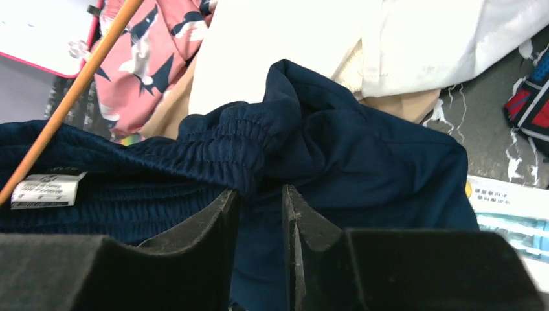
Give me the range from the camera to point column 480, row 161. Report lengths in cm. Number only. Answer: 23
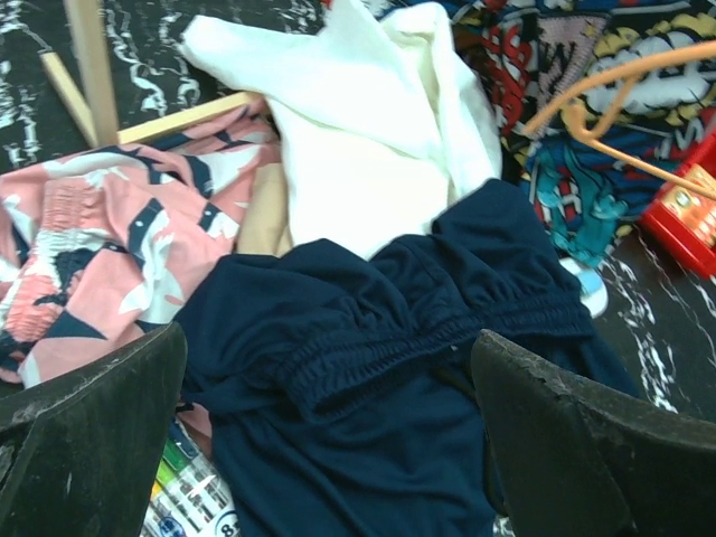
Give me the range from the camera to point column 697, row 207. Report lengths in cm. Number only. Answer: 64
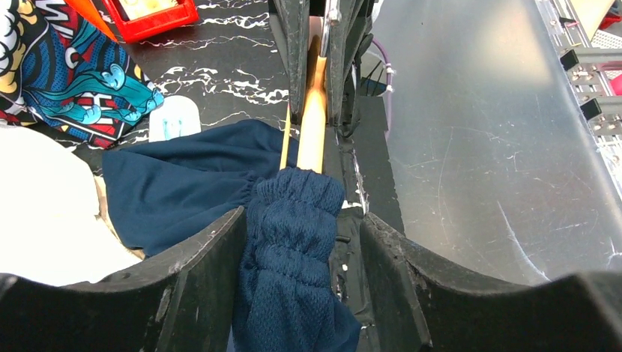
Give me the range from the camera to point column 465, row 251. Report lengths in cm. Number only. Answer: 47
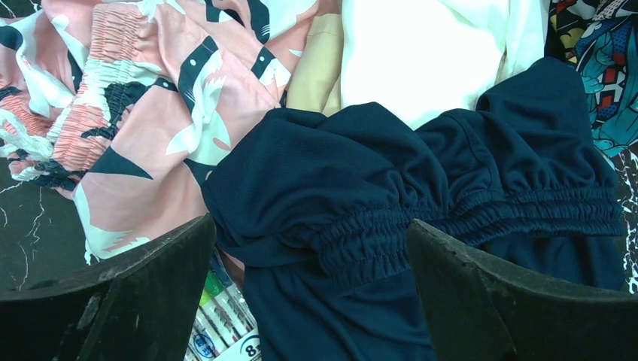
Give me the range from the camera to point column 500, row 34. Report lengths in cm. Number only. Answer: 31
